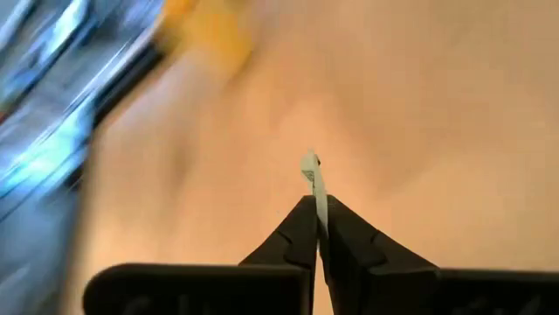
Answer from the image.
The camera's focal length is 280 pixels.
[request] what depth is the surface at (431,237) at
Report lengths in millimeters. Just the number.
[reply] 196
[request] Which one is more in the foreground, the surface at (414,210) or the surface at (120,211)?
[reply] surface at (414,210)
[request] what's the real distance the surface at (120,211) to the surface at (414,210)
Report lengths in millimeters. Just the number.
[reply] 401
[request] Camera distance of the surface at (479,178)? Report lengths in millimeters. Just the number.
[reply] 195
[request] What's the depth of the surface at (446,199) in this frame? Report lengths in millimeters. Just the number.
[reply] 201
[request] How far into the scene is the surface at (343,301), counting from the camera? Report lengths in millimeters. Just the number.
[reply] 73
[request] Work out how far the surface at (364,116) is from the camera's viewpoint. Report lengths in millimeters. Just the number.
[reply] 263
